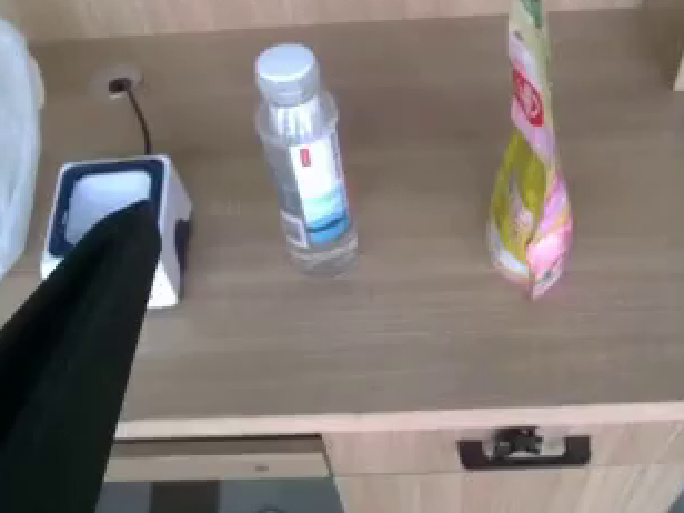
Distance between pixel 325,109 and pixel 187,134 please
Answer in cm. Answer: 28.1 cm
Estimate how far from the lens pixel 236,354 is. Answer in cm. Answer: 56.7 cm
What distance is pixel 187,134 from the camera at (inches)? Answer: 28.6 in
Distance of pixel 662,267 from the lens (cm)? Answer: 58.0 cm
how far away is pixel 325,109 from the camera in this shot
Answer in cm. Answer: 48.4 cm
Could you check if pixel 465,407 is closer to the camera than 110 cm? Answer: Yes
